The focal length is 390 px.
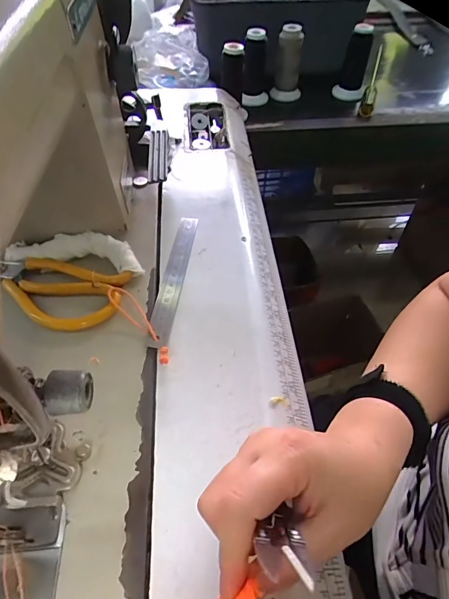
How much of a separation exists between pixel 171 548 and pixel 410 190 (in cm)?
146.0

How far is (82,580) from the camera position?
232 mm

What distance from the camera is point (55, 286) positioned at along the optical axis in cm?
36.3

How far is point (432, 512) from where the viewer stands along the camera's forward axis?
30.0cm

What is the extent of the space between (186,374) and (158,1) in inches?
90.06

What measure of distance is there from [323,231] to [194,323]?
1412 millimetres

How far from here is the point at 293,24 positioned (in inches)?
28.46

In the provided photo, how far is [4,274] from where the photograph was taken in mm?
369

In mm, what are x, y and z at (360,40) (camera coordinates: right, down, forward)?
(259, -492, 744)

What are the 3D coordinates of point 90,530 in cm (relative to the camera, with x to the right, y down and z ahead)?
(-8.5, 14.6, 24.7)

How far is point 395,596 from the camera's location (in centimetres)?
34.0

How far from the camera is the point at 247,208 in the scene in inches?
18.24

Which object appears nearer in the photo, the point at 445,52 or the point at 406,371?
the point at 406,371

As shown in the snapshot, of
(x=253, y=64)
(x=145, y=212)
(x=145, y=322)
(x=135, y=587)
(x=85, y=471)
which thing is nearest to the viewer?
(x=135, y=587)

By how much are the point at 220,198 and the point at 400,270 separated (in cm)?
118.9

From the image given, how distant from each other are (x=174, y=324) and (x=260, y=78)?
668 mm

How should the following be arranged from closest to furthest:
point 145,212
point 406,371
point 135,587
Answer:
1. point 135,587
2. point 406,371
3. point 145,212

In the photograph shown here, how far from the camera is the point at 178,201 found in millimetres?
452

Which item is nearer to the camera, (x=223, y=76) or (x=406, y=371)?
(x=406, y=371)

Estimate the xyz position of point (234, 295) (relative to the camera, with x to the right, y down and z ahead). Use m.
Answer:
(0.010, -0.004, 0.374)

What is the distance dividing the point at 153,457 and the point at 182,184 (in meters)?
0.321

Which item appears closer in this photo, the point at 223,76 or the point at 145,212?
the point at 145,212

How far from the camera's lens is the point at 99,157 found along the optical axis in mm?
350
